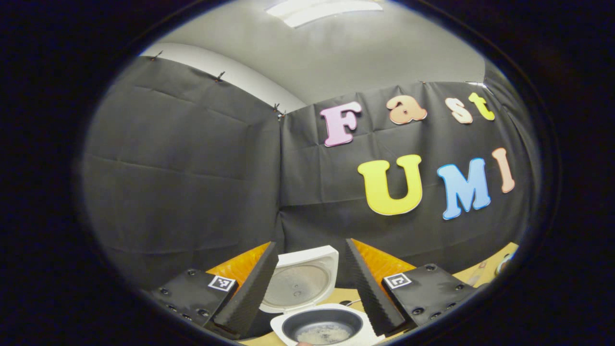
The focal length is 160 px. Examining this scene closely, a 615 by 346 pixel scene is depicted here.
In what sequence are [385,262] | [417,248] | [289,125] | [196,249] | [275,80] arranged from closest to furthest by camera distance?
[385,262], [196,249], [417,248], [289,125], [275,80]

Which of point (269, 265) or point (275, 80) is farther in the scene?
point (275, 80)

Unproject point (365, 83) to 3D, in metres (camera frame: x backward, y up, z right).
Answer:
(-2.215, 1.921, 1.031)

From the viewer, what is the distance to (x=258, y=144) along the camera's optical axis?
97.5 cm

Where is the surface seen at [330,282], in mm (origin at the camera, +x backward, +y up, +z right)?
(-344, -359, 60)

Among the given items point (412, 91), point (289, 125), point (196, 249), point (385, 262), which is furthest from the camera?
point (289, 125)

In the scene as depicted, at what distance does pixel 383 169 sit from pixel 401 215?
291 millimetres

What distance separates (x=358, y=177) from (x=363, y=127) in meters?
0.38

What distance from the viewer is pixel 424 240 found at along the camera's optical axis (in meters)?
0.56

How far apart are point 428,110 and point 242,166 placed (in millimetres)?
1232

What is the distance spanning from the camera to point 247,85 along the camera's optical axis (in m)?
1.76

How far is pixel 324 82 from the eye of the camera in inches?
92.06

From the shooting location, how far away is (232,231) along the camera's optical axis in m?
0.66

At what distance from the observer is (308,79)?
2.29 metres

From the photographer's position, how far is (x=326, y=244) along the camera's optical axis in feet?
2.53

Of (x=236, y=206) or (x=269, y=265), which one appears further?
(x=236, y=206)

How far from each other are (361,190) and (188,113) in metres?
1.05

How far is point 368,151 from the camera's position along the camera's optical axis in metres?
0.83

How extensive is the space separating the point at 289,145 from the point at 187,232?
93.6cm

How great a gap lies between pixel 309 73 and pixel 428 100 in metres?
2.22

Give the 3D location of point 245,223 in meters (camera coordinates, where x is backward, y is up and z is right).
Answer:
(-0.741, -0.293, -0.350)

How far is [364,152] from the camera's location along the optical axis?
83.5 centimetres

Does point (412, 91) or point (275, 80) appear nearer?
point (412, 91)
